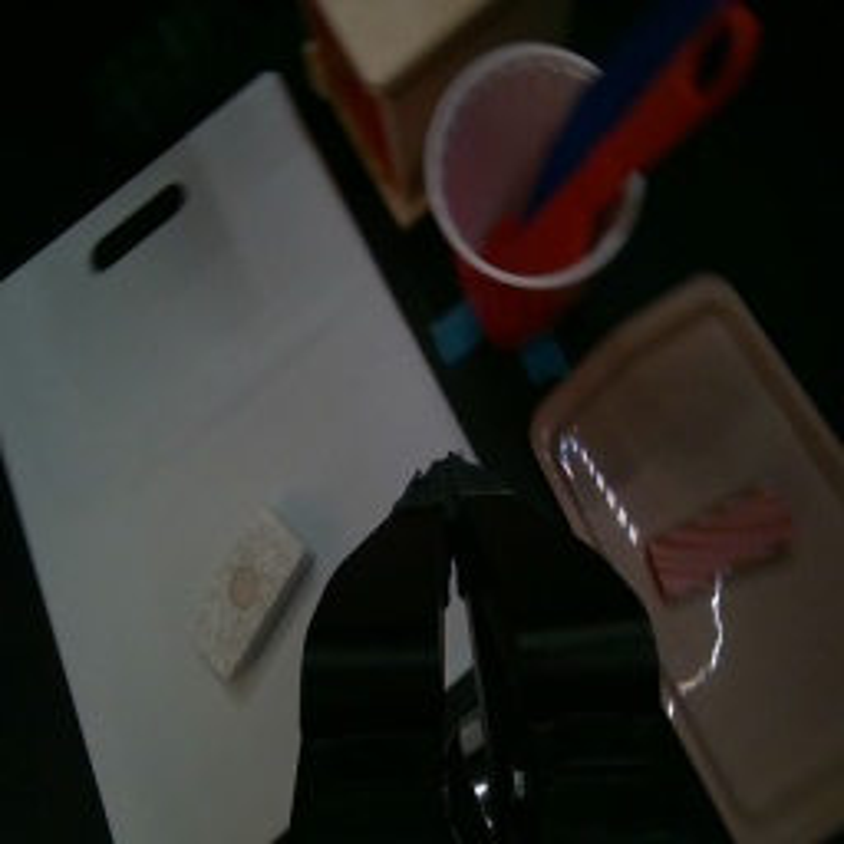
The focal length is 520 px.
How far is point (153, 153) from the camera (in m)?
0.41
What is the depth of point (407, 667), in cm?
7.1
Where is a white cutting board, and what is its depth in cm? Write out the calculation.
Pixel: (252, 354)
Endpoints: (27, 528), (445, 406)
Size in pixels = sqrt((445 - 27)**2 + (528 - 406)**2) = 435 px
Actual size ~ 29.0 cm
Depth = focal length * actual size / size in pixels = 520 * 29.0 / 435 = 34.7 cm
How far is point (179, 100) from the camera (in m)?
0.40
